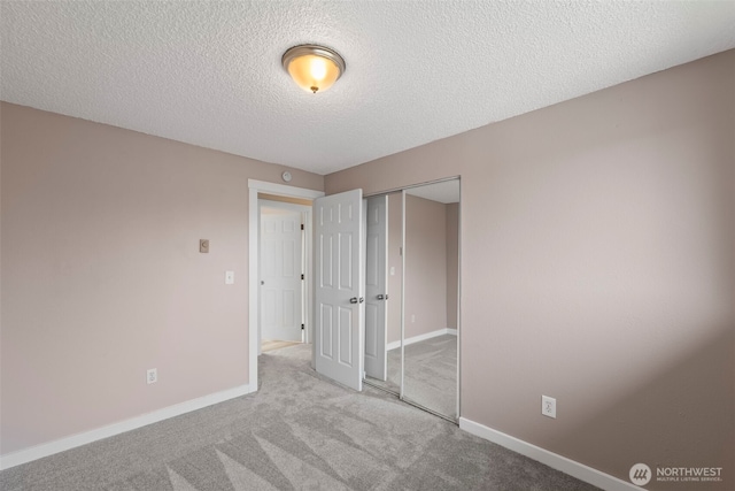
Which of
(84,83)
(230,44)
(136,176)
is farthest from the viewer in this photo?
(136,176)

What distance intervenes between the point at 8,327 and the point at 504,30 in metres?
3.32

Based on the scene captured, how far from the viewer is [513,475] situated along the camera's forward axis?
6.29 feet

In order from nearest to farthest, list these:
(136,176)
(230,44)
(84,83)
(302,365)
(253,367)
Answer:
1. (230,44)
2. (84,83)
3. (136,176)
4. (253,367)
5. (302,365)

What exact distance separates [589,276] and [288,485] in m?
2.19

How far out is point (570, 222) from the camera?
1958mm

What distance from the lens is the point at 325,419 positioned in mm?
2576

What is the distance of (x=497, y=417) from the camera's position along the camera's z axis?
2268 millimetres

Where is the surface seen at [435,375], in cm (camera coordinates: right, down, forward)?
(73, 139, 335)

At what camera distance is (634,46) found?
1482 millimetres

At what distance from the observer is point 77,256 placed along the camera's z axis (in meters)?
2.25

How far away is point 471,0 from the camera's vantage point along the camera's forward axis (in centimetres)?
122

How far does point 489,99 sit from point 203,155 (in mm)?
2453

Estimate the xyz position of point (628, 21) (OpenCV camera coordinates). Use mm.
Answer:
(1112, -953, 1325)

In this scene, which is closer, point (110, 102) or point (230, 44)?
point (230, 44)

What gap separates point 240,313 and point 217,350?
380 millimetres

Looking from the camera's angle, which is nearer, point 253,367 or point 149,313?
point 149,313

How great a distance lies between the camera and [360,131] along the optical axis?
251 centimetres

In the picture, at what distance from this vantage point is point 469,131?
246cm

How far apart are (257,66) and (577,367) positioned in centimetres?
254

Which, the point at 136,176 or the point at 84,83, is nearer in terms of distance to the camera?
the point at 84,83

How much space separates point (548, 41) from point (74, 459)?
147 inches

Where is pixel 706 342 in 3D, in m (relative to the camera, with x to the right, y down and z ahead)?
(1.67, 0.47, 1.53)
